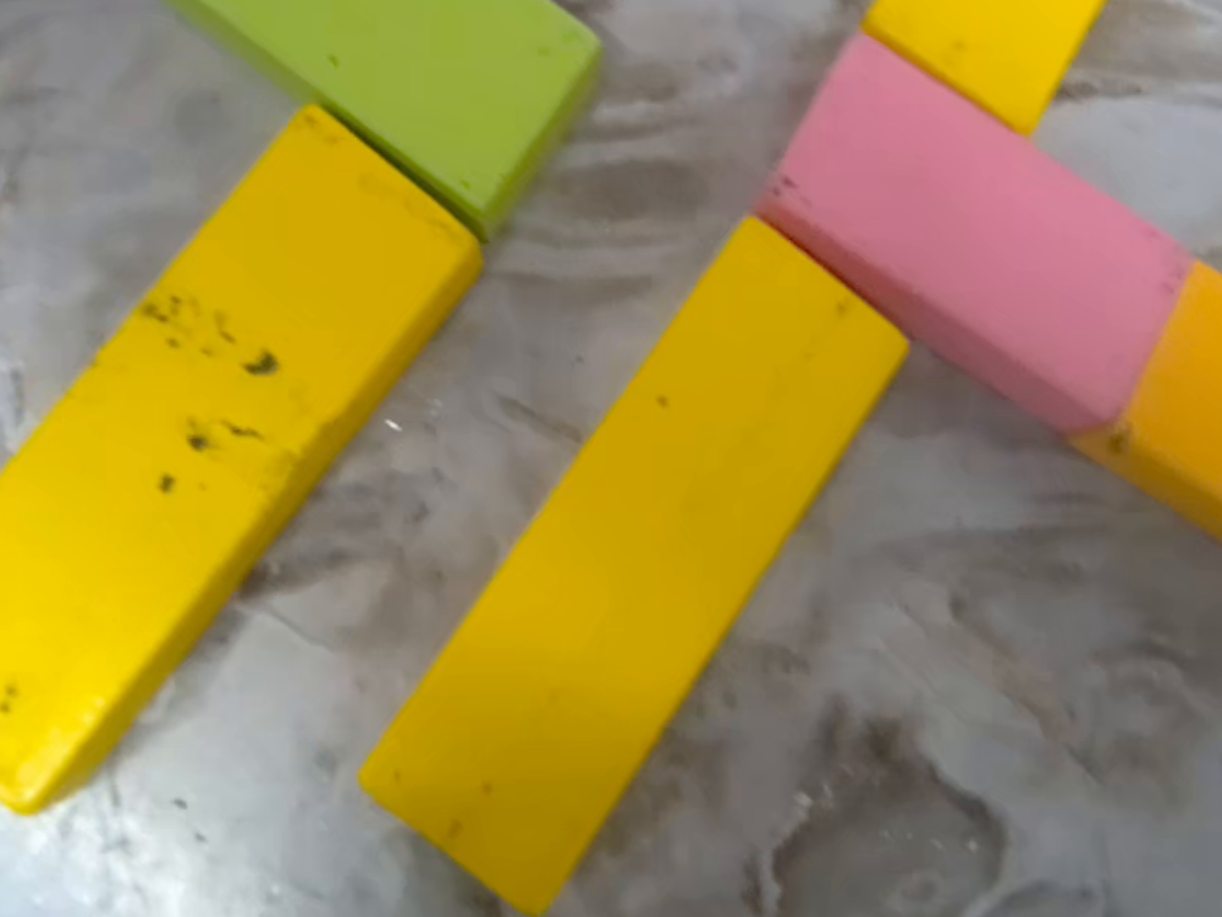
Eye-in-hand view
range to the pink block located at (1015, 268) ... 13.9 centimetres
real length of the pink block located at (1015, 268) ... 6.0 centimetres
